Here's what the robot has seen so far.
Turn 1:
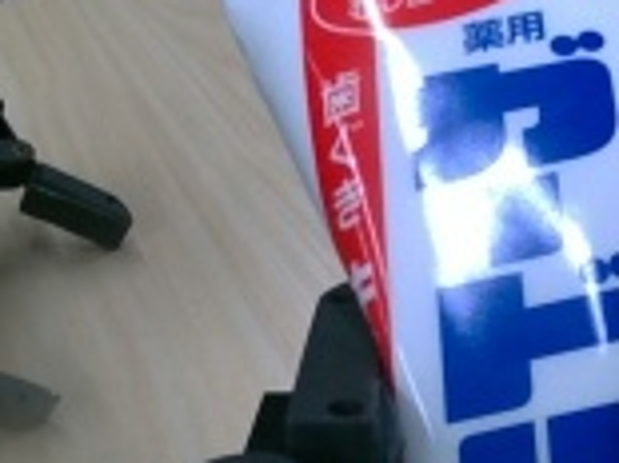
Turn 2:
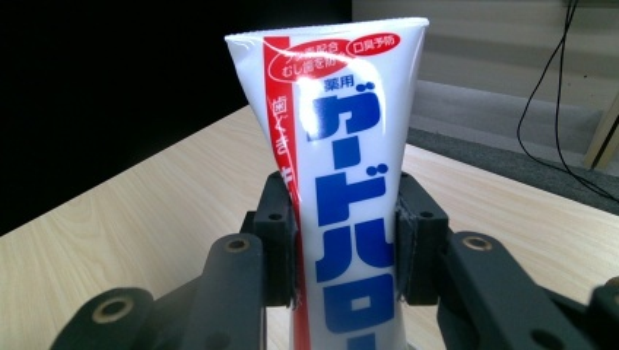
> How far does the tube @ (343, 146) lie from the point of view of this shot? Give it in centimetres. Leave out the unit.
8.1
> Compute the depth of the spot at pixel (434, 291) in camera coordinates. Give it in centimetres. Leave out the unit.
7.9
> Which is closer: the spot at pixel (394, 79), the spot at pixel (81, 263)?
spot at pixel (394, 79)
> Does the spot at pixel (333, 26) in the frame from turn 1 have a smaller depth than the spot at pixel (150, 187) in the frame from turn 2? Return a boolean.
True
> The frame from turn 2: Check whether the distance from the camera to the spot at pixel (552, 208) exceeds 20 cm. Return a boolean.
True
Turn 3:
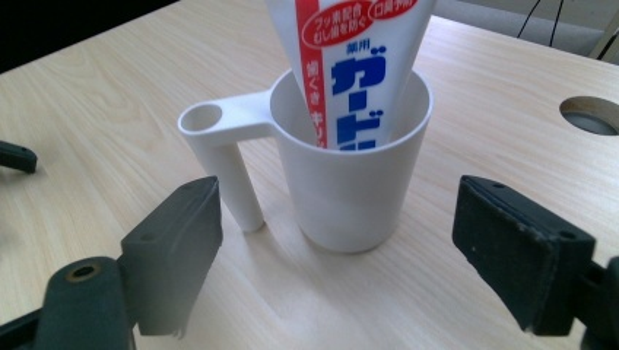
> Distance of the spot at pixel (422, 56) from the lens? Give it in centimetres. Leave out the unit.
33.5
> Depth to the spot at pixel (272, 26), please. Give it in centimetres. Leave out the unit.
41.4
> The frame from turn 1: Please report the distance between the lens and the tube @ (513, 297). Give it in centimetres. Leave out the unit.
8.2
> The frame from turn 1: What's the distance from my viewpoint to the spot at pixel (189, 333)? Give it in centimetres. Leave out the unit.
32.1
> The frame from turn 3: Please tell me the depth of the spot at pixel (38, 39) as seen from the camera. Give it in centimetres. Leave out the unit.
62.7
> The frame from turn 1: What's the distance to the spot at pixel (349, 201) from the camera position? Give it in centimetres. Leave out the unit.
8.7
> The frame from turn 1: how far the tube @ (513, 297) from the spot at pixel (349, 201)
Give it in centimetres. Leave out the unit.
1.9
